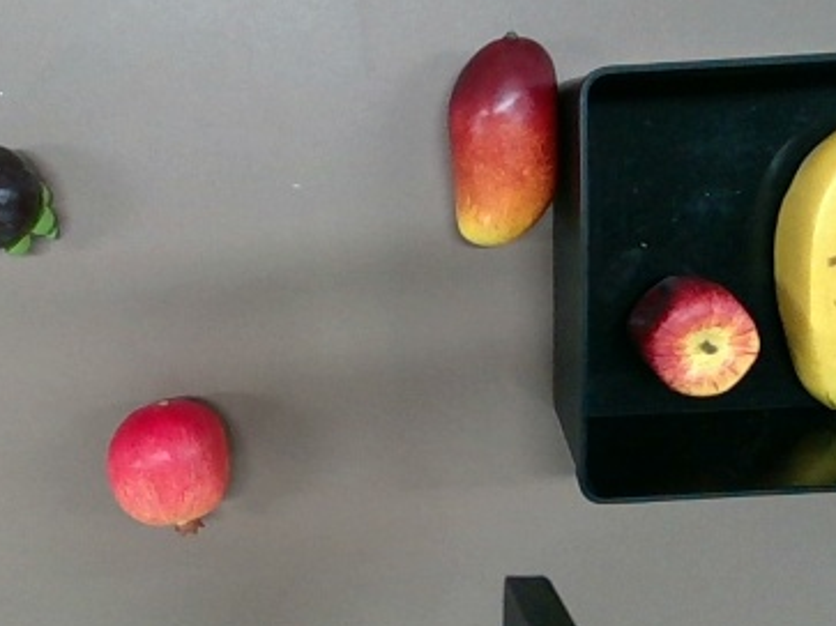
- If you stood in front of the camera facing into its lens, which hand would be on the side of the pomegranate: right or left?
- Right
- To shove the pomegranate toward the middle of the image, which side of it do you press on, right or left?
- Left
